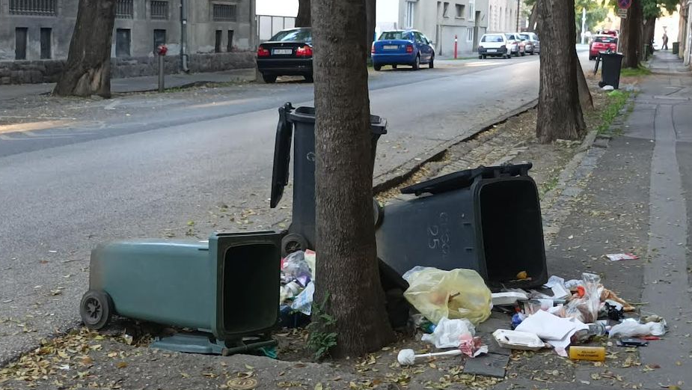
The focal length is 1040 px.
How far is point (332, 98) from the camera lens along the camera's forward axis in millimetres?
5310

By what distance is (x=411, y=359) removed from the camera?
208 inches

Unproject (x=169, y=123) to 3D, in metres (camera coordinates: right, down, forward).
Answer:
(-2.76, -1.13, 16.42)

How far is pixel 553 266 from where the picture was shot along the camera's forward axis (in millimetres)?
7449

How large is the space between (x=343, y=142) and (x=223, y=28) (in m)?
28.2

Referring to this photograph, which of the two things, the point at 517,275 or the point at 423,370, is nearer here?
the point at 423,370

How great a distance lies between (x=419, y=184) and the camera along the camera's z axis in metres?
6.54

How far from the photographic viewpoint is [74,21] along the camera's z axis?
84.1 ft

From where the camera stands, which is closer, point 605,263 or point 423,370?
point 423,370

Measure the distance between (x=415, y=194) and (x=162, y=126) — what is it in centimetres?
980

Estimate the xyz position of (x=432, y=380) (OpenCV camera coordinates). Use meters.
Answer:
(0.42, 0.90, 5.06)

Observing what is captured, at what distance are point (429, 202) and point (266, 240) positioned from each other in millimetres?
1547

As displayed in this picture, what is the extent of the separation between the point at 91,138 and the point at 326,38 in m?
9.47

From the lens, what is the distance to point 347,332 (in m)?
5.43

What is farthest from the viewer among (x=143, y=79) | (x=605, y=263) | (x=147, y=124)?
(x=143, y=79)

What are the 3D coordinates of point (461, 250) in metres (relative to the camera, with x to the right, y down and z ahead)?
(0.70, 0.34, 6.36)

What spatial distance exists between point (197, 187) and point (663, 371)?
20.3 feet

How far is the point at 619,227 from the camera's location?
891cm

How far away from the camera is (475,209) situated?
20.5ft

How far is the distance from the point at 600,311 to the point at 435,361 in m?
1.32

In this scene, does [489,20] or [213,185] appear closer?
[213,185]

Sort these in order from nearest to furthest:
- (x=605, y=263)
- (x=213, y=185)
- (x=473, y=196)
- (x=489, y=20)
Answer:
1. (x=473, y=196)
2. (x=605, y=263)
3. (x=213, y=185)
4. (x=489, y=20)

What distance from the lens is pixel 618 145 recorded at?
14790 millimetres
